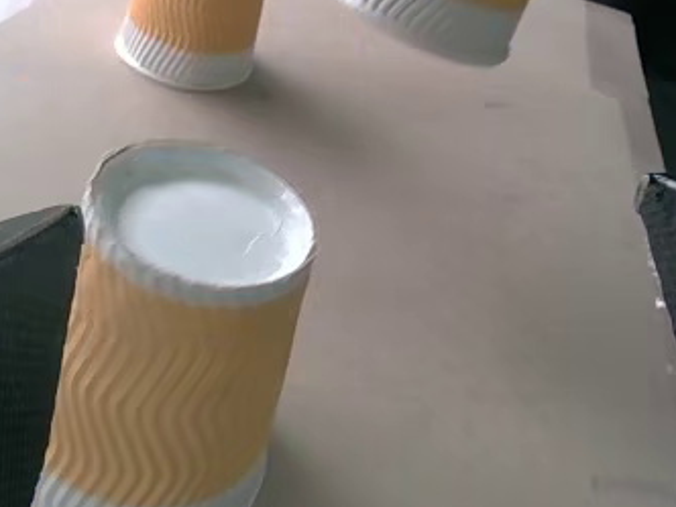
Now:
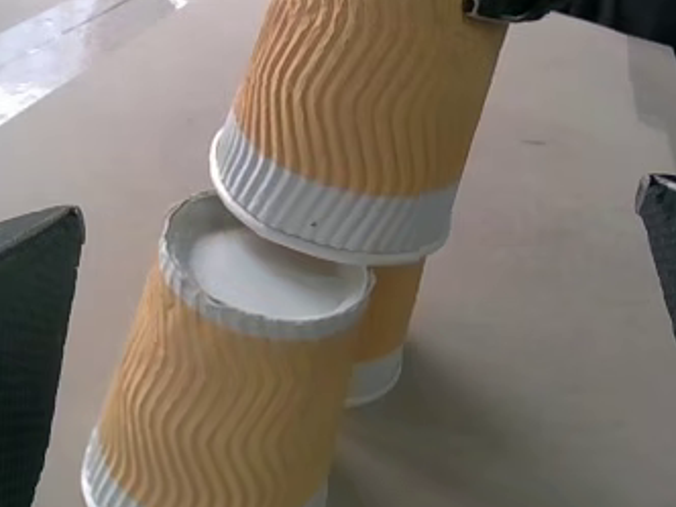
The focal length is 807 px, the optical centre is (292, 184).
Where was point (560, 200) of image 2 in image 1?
[514, 165]
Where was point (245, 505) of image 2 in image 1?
[174, 481]
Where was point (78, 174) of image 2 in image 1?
[9, 121]
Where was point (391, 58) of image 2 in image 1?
moved
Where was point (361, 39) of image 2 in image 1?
moved
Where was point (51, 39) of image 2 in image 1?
out of view
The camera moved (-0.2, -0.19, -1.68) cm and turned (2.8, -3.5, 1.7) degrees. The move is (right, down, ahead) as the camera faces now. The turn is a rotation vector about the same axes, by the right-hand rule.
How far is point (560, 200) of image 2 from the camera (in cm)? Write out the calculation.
In image 1: (514, 165)
Lens distortion: small
Corrected for the turn = (514, 165) rotated by (-2.8, 3.5, -1.7) degrees = (568, 197)
Parallax in x = 568 − 560 = 8 px, too small to triangulate
Depth ≈ 42.3 cm
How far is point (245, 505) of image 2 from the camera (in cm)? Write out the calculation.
In image 1: (174, 481)
Lens distortion: small
Corrected for the turn = (174, 481) rotated by (-2.8, 3.5, -1.7) degrees = (232, 527)
Parallax in y = 527 − 505 = 22 px
Pixels from centre = 527 − 184 = 343 px
Depth = (focal length × move down − pixels from centre × move ahead) / parallax = (807 × (-0.19) − 343 × (-1.68)) / 22 = (-153.33 − (-576.24)) / 22 = 422.91 / 22 = 19.2 cm
